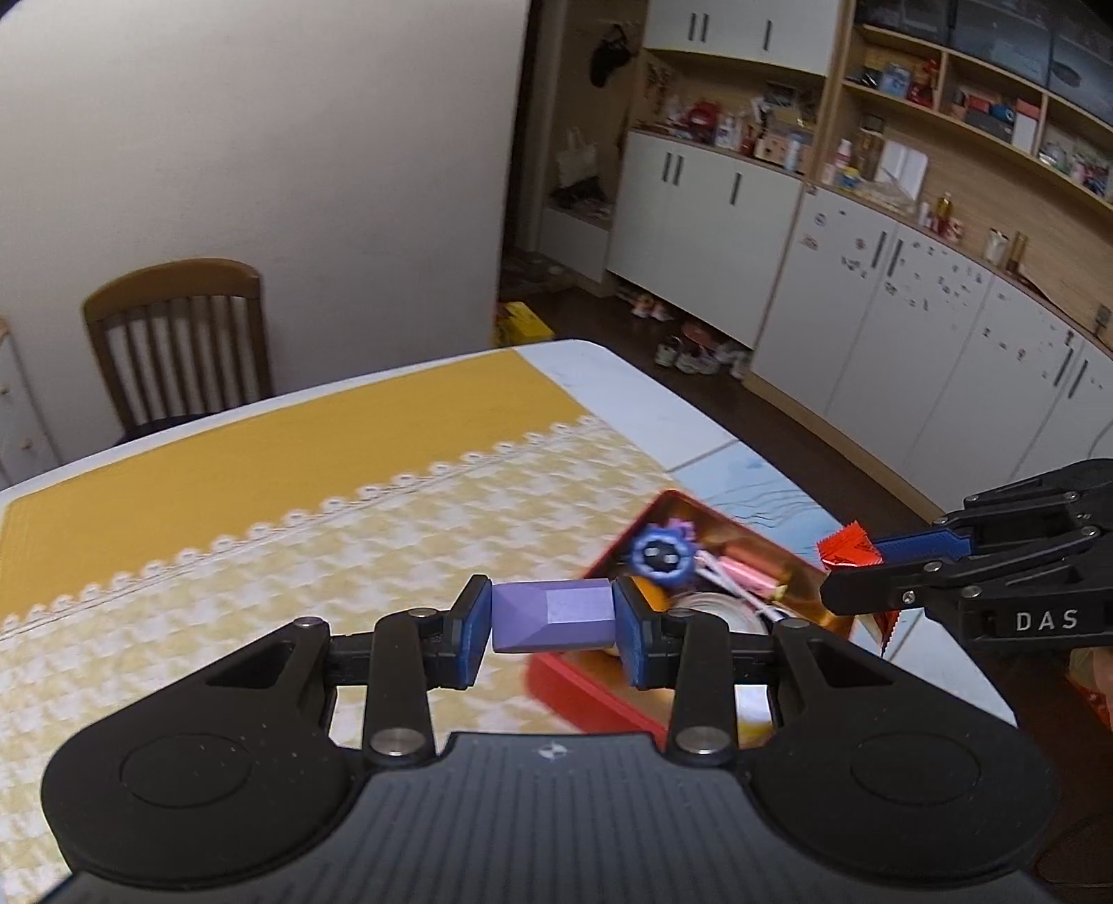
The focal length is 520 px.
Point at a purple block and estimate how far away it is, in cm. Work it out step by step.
Location: (535, 616)
Edges: (551, 581), (554, 649)
Size in the image = sqrt((554 - 551)^2 + (649 - 581)^2) = 68 px
Actual size: about 1.8 cm
Depth = focal length * actual size / size in the image = 520 * 1.8 / 68 = 13.8 cm
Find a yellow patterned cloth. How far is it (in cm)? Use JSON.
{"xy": [527, 506], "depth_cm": 45.5}
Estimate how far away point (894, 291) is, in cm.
151.6
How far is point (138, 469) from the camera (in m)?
0.409
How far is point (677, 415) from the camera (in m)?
0.605
